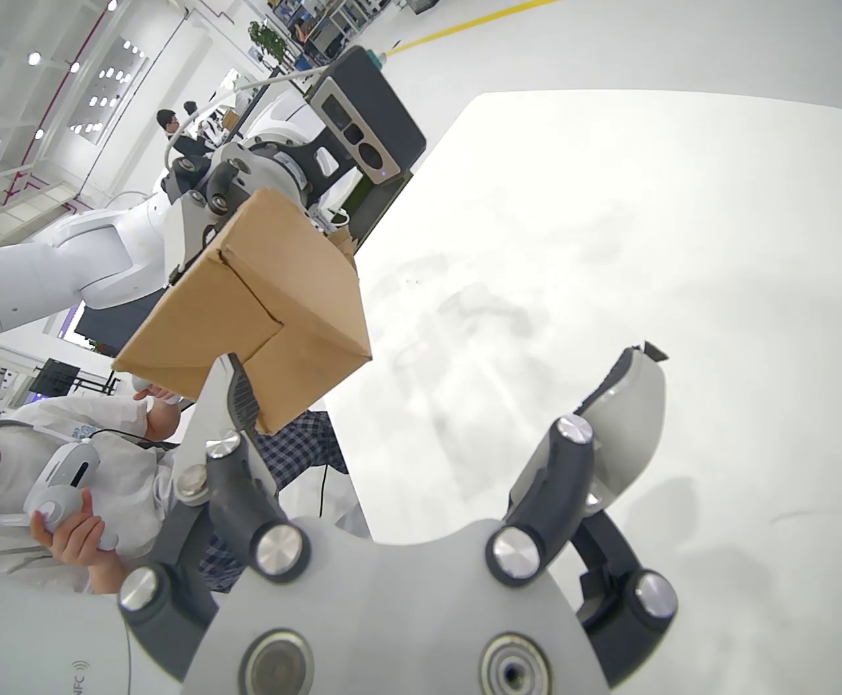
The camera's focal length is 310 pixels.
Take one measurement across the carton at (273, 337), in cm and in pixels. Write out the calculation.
True size ≈ 8.1 cm
Edge pixels: (191, 265), (331, 388)
Size in the image = √((331 − 191)² + (388 − 265)²) = 186 px
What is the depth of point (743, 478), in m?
0.181
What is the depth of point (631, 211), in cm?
29.6
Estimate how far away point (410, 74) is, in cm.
231.3
